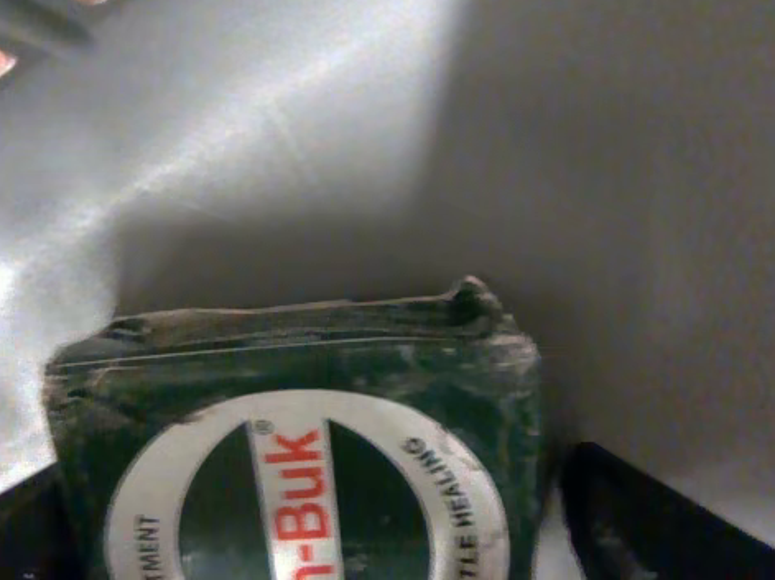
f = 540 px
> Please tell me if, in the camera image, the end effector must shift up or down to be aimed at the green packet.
Up.
